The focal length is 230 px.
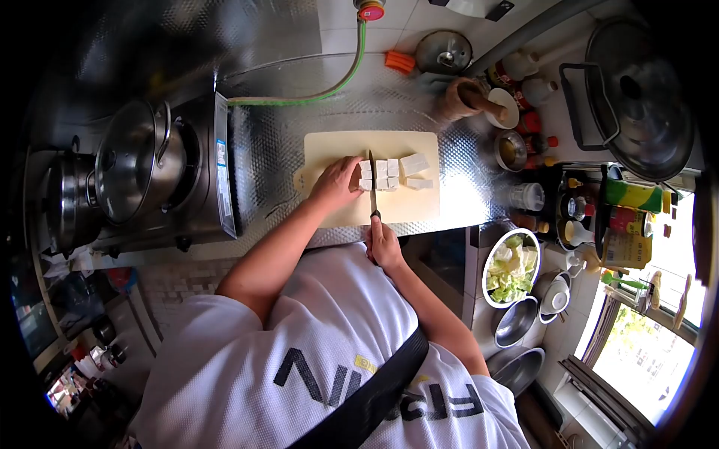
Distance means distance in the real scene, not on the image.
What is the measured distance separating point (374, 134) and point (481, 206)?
0.37m

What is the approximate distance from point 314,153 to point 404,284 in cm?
36.8

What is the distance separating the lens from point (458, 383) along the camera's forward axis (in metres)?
0.20

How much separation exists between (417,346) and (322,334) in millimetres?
145

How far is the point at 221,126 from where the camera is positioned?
17.54 inches

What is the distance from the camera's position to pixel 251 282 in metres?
0.31

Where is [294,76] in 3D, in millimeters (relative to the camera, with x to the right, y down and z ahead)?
(-173, -404, 495)

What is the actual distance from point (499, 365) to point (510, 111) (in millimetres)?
912

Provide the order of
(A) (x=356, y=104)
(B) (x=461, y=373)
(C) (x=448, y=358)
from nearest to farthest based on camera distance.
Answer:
(B) (x=461, y=373), (C) (x=448, y=358), (A) (x=356, y=104)

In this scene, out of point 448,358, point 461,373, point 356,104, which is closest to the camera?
point 461,373

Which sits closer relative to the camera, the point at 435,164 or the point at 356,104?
the point at 435,164

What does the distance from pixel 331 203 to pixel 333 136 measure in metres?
0.19

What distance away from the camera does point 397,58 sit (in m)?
0.49

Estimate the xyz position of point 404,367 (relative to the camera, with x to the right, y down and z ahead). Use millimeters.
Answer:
(50, 158, 225)

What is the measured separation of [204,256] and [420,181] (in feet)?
4.33

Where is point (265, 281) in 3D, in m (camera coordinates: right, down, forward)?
(-0.144, 0.080, 0.325)

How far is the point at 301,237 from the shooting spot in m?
0.41

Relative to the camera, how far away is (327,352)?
0.632 feet

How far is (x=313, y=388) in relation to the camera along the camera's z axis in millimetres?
156

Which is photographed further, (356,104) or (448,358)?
(356,104)

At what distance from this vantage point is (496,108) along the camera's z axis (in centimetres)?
39.0

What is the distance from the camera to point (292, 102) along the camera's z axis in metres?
0.50

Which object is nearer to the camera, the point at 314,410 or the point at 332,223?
the point at 314,410
